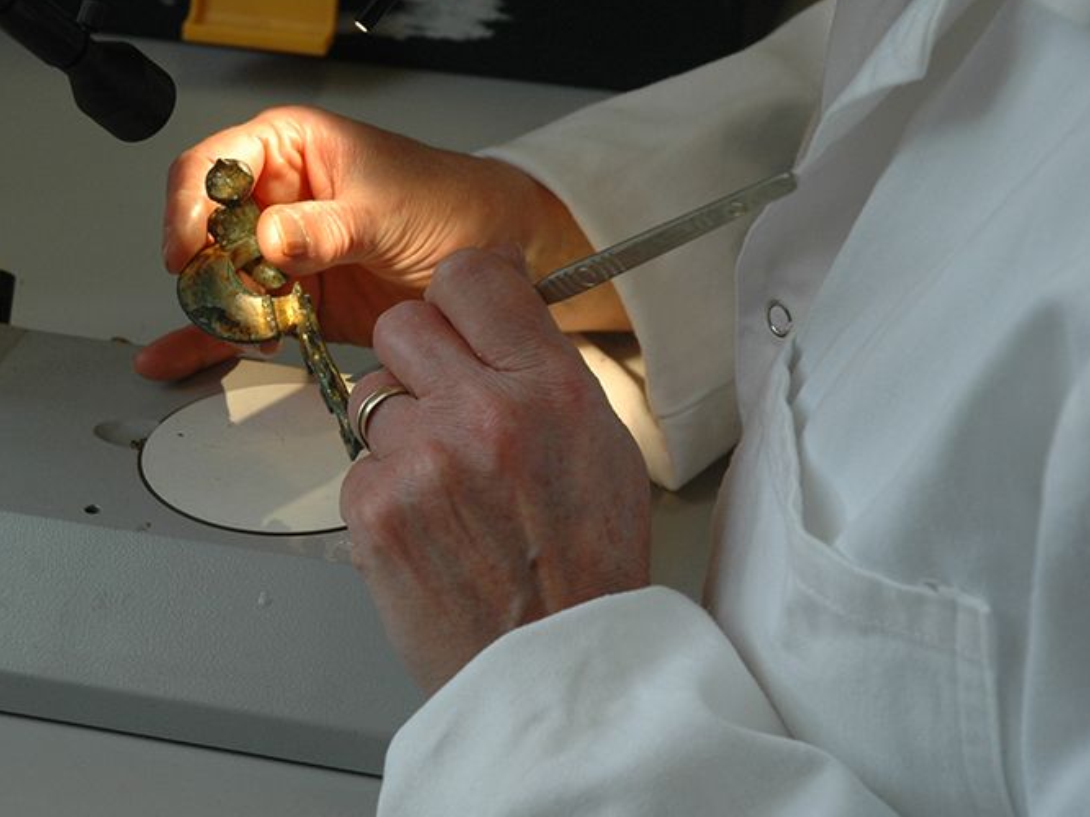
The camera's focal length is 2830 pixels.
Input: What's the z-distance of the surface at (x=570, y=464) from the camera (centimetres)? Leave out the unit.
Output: 93.1
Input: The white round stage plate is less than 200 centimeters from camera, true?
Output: yep
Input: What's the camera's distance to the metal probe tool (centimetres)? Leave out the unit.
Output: 98.4
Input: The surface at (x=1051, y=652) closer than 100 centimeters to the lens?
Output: yep
